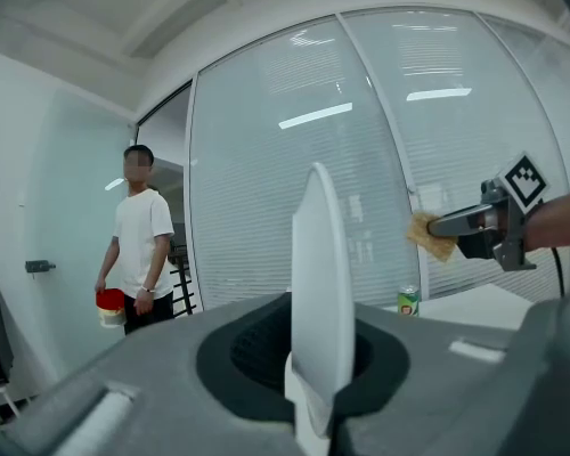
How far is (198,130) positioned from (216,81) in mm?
387

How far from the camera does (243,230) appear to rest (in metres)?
0.814

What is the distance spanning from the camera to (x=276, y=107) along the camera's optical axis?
0.739m

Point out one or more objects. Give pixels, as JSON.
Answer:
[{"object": "bystander", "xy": [138, 237]}]

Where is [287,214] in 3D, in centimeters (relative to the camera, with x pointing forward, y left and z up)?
(73.6, -1.2, 5.6)

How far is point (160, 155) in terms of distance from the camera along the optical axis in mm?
1832

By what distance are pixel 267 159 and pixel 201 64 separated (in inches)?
43.89

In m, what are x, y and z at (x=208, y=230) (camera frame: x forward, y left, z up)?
(0.892, 0.413, -0.020)

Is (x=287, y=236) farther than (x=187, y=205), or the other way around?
(x=187, y=205)

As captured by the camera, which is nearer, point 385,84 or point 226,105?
point 385,84

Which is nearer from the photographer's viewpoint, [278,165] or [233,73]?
[278,165]

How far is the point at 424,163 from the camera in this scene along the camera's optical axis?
52.9 centimetres

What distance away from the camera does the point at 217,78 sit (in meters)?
0.888

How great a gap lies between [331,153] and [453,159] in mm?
523

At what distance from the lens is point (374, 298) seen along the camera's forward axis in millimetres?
609

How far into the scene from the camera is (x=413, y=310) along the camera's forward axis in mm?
408

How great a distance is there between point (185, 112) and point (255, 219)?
4.628 ft

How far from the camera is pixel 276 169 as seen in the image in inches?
29.42
